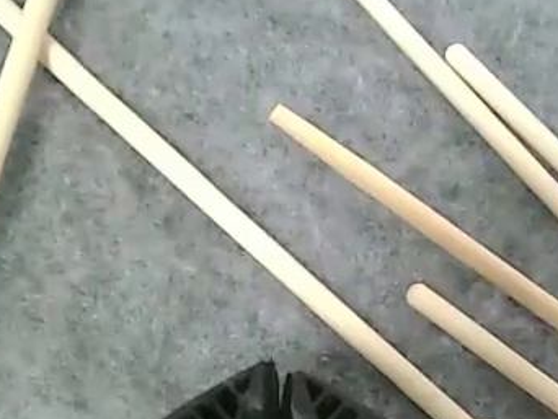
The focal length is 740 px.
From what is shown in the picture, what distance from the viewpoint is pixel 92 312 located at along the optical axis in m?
0.153

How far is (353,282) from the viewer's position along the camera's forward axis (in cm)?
16.4

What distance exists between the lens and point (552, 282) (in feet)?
0.561

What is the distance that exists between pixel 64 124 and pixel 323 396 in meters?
0.086

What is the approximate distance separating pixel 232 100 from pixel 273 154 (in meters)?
0.016

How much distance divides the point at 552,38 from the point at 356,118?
5.8cm

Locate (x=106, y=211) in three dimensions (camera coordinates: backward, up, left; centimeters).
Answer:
(-16.0, 0.0, 3.7)

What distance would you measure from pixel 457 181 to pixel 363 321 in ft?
0.138

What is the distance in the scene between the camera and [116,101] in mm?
166

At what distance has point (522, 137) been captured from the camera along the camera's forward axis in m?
0.180

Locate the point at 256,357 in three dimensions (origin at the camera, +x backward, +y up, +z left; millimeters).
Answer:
(-156, -32, 5)

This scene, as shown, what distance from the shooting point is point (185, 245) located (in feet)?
0.527

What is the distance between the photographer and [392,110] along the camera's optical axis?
0.584 ft

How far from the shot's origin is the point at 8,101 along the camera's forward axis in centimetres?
15.8

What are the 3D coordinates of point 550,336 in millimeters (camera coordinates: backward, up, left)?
(-167, -29, -63)

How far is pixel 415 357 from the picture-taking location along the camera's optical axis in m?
0.161

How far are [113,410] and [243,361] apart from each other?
2.8 centimetres

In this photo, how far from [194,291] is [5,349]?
39mm
